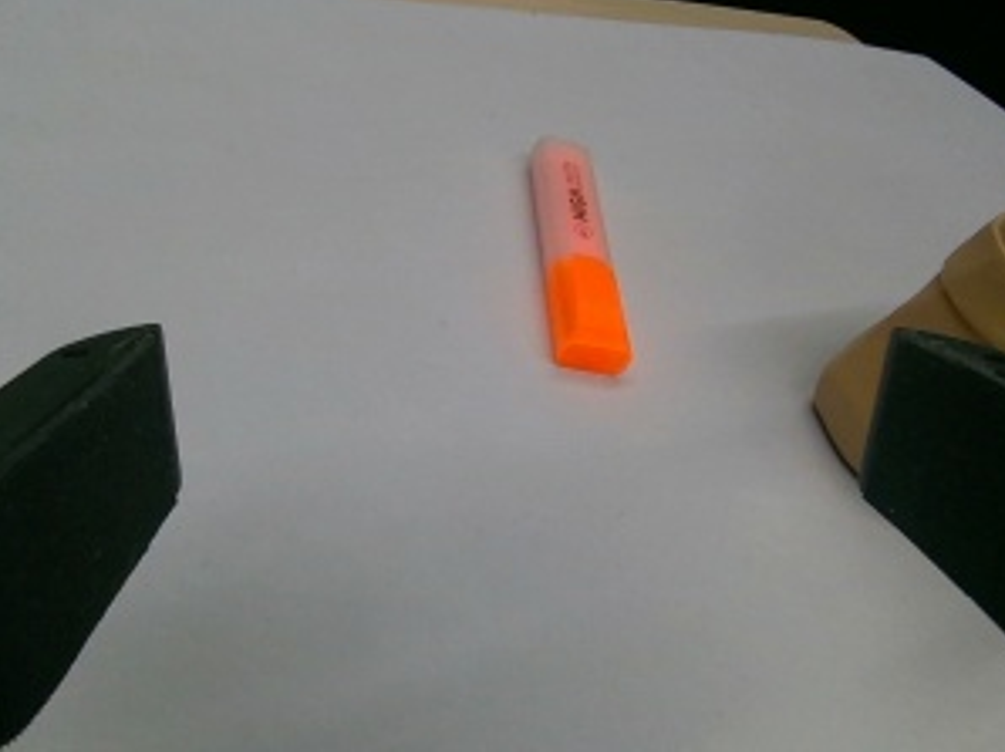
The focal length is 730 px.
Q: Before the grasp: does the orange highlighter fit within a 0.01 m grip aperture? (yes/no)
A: No
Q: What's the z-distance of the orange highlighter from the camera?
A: 0.240 m
